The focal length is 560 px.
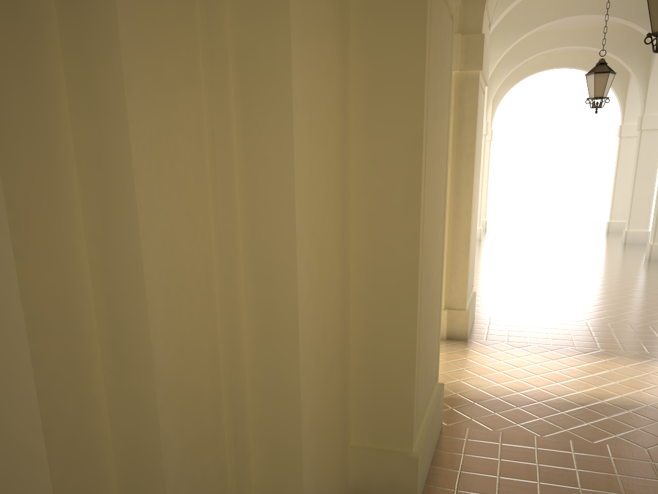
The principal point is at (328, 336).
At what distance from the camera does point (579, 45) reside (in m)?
17.7

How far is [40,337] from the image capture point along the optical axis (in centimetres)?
204

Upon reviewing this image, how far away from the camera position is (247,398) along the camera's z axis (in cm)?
307

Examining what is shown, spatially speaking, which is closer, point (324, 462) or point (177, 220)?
point (177, 220)

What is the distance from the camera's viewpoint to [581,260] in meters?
15.2

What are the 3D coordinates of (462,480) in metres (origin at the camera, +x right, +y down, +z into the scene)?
(1.05, 1.13, 4.41)

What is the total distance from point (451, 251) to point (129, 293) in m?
6.32

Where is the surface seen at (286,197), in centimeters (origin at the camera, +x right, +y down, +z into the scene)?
(-20, -67, 272)

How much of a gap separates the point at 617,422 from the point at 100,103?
5187 millimetres

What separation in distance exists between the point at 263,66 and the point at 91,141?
3.02 feet

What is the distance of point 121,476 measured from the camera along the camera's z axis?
2.50m

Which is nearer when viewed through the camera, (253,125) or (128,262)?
(128,262)

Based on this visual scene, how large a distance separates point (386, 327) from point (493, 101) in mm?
21556

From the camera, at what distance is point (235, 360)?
2.89 metres

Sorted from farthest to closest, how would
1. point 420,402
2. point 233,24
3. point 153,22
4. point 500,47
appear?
point 500,47, point 420,402, point 233,24, point 153,22

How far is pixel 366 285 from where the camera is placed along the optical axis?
12.3 feet

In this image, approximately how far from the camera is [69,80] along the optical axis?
205 centimetres

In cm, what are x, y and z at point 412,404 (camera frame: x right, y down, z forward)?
(57, 47, 388)

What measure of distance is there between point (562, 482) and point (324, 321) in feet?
8.05

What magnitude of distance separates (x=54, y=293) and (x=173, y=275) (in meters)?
0.47

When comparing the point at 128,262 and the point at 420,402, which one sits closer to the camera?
the point at 128,262

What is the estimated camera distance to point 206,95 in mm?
2490

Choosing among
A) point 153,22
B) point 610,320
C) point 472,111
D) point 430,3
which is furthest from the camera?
point 610,320
